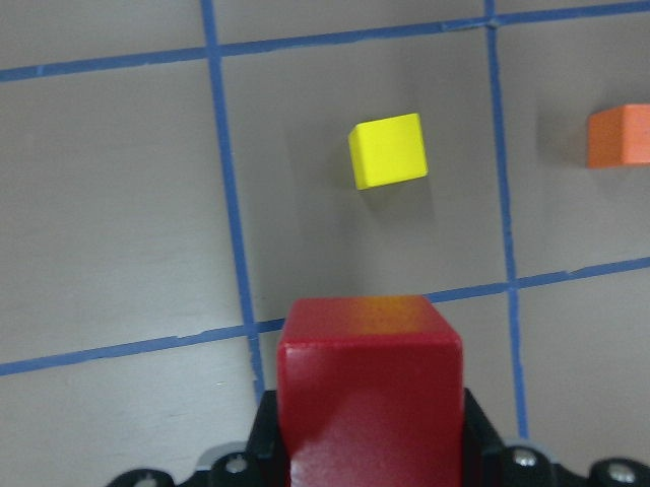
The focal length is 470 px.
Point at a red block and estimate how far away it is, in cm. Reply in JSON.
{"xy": [371, 365], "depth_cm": 13.0}
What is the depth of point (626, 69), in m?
0.433
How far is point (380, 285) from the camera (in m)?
0.423
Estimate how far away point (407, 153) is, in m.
0.367
